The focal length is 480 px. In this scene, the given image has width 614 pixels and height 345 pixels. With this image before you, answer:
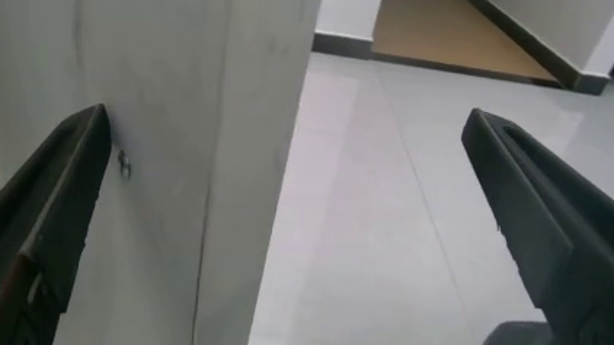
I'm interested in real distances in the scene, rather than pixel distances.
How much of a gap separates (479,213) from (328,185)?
0.380m

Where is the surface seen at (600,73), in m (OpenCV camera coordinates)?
(1.120, -0.384, 1.921)

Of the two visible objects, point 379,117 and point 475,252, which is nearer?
point 475,252

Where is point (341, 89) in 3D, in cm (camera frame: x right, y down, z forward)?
(10.9, -27.3, 156.0)

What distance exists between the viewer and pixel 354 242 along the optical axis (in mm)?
997

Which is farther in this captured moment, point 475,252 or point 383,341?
point 475,252

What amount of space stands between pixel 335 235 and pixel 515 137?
90.1cm

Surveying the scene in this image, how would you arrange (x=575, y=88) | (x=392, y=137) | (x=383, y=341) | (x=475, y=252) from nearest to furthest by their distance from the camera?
(x=383, y=341) < (x=475, y=252) < (x=392, y=137) < (x=575, y=88)

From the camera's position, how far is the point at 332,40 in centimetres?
174.5

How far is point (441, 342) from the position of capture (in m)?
0.858

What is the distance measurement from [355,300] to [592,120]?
1.333 metres

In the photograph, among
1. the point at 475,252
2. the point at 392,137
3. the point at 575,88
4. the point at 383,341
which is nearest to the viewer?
the point at 383,341

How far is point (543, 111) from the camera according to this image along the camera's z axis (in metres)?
1.726

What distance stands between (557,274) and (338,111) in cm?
136.3

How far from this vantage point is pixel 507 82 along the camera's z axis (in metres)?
1.968

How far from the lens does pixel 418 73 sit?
72.77 inches

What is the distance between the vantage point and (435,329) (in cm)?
87.8

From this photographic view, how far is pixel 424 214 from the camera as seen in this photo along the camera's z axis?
1.140 m

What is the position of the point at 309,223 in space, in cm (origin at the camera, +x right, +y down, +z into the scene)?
(0.3, 10.5, 100.7)

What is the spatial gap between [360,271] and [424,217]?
10.60 inches

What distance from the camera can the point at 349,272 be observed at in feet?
3.035
